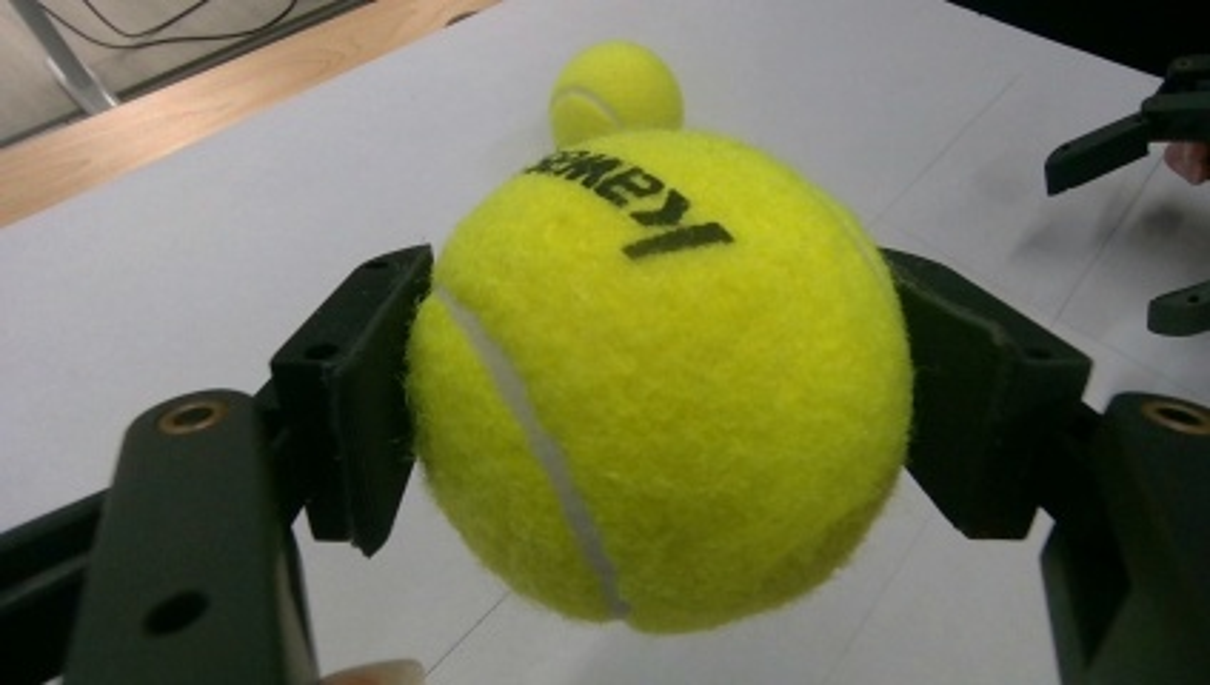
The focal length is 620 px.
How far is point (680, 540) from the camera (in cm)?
7.0
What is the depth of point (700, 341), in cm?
6.8
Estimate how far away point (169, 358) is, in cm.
25.7
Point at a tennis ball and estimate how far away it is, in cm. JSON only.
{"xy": [660, 372], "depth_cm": 6.8}
